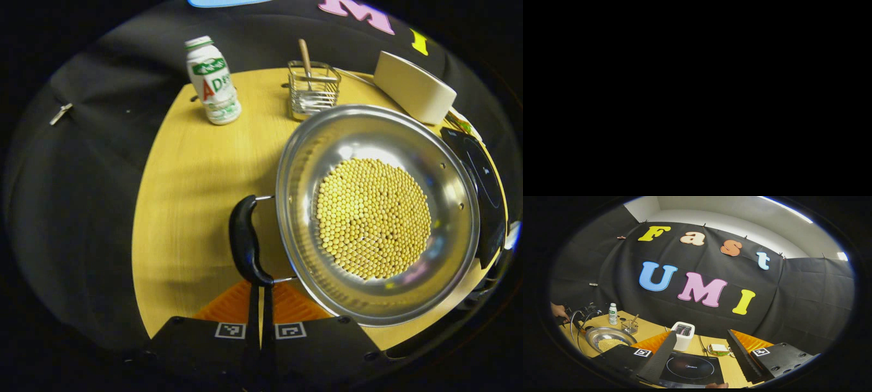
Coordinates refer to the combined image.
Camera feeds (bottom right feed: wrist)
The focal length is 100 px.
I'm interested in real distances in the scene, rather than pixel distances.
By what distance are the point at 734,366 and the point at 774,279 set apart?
96.4 centimetres

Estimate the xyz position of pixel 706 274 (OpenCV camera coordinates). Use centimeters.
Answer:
(7.1, -17.2, 74.9)

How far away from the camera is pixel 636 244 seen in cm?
67.6

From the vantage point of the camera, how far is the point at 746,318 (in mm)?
783

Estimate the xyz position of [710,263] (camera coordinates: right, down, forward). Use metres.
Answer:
(0.099, -0.282, 0.741)

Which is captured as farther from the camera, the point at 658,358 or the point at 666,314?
the point at 666,314

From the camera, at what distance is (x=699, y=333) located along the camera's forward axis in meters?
0.796

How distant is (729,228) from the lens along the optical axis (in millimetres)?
724

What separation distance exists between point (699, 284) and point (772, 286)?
743 millimetres

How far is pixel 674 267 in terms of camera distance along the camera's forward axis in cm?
74.6

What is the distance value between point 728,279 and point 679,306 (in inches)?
18.34

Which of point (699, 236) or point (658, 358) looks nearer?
point (658, 358)

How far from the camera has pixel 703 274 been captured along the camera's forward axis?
74.9 centimetres

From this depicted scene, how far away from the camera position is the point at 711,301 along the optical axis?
2.506 feet

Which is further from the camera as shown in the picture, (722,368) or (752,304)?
(752,304)

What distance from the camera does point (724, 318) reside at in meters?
0.781

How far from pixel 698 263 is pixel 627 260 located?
0.720 m
